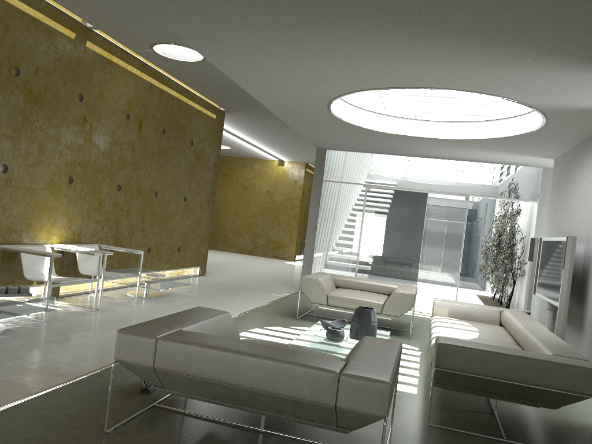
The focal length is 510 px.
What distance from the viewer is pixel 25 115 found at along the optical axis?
5.42 meters

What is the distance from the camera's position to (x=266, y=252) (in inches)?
679

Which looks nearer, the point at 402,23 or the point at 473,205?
the point at 402,23

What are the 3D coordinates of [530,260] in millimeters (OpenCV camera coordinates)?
(3339, 548, 7301)

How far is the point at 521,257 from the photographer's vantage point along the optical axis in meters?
9.48

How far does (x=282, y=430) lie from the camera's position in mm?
3109

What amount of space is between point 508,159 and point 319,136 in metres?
3.06

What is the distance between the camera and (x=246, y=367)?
2.56m

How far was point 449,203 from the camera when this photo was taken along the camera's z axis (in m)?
8.90

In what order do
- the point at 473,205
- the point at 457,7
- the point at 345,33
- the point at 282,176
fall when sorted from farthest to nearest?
1. the point at 282,176
2. the point at 473,205
3. the point at 345,33
4. the point at 457,7

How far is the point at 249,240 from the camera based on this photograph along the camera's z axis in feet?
57.1

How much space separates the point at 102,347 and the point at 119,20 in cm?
367

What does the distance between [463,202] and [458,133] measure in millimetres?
2060

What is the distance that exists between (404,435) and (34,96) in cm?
496

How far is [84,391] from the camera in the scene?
11.0ft

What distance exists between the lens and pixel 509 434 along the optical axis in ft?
11.5

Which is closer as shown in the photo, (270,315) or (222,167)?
(270,315)

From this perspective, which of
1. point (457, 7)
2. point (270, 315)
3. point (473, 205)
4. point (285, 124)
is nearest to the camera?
point (457, 7)

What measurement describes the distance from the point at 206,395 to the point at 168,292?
5092 millimetres

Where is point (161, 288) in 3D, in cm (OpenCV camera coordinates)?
(-177, 87, 671)

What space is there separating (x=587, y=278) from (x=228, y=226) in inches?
524

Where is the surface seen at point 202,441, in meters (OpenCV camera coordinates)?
(-0.51, 1.21, 2.82)

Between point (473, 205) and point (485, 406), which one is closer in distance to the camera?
point (485, 406)
